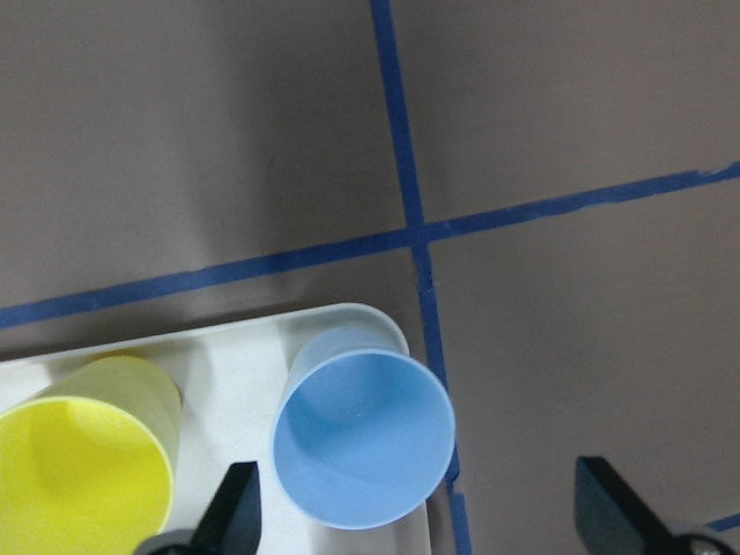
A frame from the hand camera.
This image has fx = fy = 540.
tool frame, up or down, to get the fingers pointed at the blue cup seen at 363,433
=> Down.
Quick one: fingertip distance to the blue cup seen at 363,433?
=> 4.9 inches.
